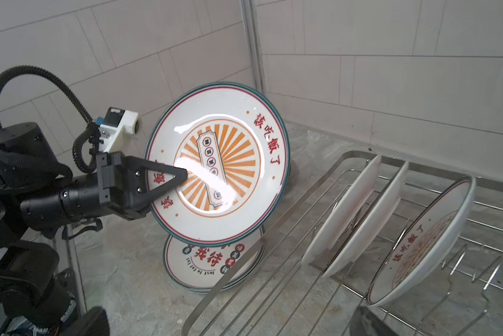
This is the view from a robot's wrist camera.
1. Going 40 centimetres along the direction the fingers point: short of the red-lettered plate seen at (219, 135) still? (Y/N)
N
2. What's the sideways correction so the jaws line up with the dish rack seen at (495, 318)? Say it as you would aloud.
right: thirty-four centimetres
